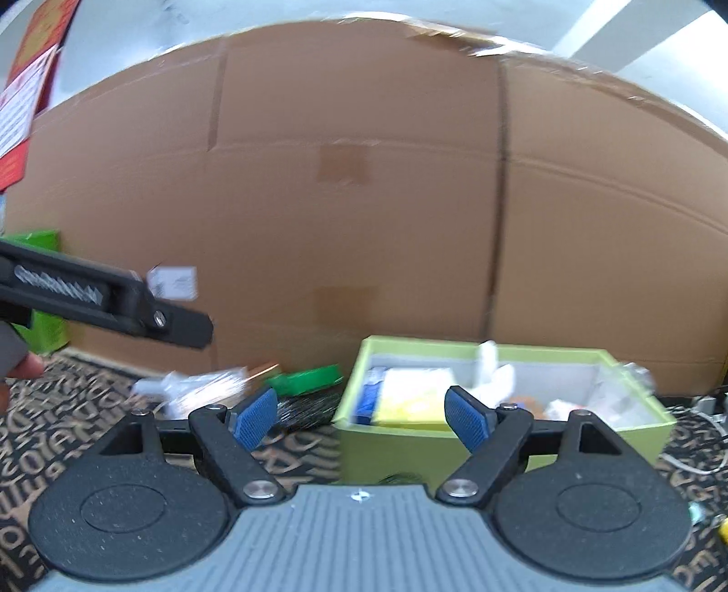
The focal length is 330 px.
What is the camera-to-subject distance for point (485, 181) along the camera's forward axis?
32.8 centimetres

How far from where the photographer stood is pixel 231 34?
302 mm

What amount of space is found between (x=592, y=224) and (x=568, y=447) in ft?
1.173

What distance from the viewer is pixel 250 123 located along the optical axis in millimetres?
334

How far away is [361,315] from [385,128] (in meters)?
0.209

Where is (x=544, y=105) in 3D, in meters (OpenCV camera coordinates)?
(0.212, -0.232, 0.293)

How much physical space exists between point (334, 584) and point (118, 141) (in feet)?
1.798

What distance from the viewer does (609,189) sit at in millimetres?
301

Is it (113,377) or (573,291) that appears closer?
(573,291)

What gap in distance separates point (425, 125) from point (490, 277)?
7.12 inches

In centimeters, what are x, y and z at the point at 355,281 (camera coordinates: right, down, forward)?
(-0.4, -3.0, 37.0)

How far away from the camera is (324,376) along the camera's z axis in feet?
1.145

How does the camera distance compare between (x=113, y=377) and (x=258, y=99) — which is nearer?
(x=258, y=99)

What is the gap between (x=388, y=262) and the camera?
0.362m

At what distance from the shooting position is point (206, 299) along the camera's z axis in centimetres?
39.4

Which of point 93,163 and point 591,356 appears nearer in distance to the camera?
point 591,356

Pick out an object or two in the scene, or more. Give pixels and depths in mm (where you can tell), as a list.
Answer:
- large brown cardboard box (364,205): 348 mm
- light green open box (455,444)
- dark wire brush (305,408)
- green block (310,378): 337 mm
- clear plastic packet (200,387)
- yellow pack (414,401): 275 mm

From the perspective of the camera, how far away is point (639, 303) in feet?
1.063
